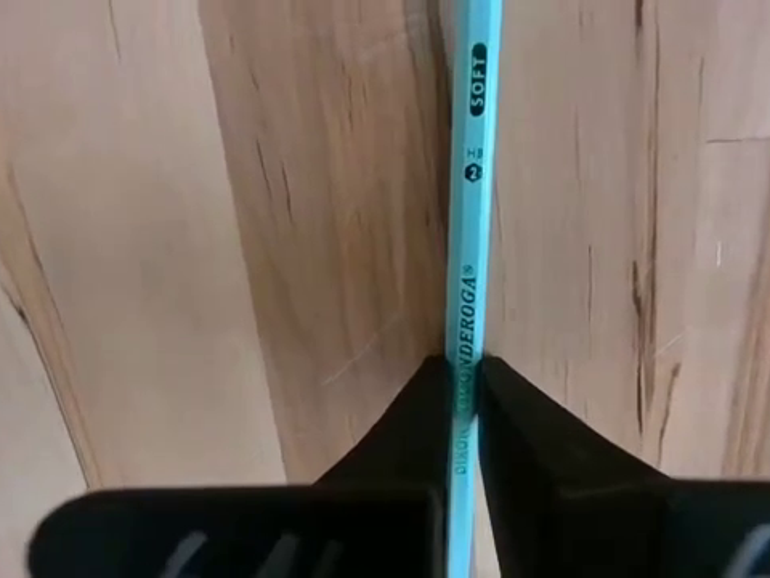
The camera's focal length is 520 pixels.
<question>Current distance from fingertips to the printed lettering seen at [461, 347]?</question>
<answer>0.9cm.</answer>
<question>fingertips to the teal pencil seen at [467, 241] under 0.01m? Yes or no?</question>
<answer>No.</answer>
